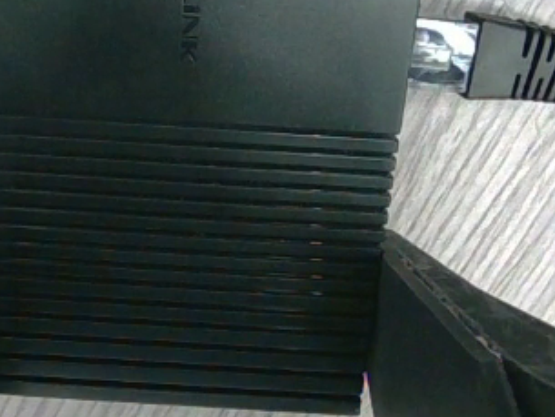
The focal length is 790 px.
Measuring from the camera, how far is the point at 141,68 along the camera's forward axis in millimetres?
114

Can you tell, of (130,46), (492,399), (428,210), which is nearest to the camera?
(492,399)

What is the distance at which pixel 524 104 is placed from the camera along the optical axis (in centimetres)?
15.2

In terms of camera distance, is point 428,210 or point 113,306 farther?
point 428,210

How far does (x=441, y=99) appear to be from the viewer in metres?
0.150

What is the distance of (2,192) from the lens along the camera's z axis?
0.118 m

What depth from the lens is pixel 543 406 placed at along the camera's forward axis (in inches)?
2.91

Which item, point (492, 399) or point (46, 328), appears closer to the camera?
point (492, 399)

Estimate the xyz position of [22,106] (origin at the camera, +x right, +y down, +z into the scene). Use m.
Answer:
(-0.038, -0.015, 0.114)

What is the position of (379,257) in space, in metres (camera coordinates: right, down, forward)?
(0.016, 0.008, 0.129)

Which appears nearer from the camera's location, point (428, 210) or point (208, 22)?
point (208, 22)

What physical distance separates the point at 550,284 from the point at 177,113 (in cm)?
9.0

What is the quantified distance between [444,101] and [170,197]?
0.192 feet

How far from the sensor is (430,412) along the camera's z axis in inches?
4.13

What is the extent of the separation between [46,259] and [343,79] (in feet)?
0.178

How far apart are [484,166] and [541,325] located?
6.0cm

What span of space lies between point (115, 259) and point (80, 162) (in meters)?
0.017

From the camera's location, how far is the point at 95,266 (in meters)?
0.124

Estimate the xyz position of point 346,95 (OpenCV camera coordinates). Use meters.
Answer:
(0.010, -0.017, 0.119)

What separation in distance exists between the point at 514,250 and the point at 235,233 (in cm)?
6.6

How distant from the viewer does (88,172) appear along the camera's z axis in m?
0.119

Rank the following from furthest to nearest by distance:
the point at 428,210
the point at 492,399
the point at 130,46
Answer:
the point at 428,210 > the point at 130,46 > the point at 492,399

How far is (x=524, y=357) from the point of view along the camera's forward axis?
0.089 m
